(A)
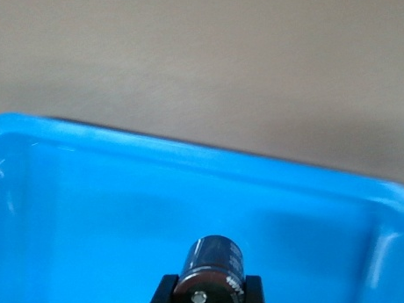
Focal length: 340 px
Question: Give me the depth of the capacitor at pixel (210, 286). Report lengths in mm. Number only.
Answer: 133

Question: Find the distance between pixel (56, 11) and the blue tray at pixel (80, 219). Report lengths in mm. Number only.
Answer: 163

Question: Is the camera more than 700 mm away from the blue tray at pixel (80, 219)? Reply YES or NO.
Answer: NO

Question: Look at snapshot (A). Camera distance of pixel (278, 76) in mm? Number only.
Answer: 248

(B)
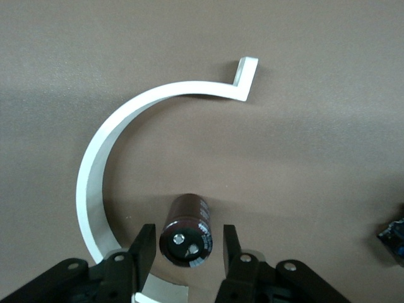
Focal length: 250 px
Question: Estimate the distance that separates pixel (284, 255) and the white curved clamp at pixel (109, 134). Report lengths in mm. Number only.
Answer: 153

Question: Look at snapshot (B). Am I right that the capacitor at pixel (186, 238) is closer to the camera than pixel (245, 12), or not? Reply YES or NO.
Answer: YES

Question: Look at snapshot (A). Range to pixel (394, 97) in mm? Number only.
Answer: 233

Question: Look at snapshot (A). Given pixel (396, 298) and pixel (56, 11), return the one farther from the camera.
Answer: pixel (56, 11)

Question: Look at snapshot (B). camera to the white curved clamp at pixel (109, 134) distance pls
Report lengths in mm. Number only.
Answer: 145

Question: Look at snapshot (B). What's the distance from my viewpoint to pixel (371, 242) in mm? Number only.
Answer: 184

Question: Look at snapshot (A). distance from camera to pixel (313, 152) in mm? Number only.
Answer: 247

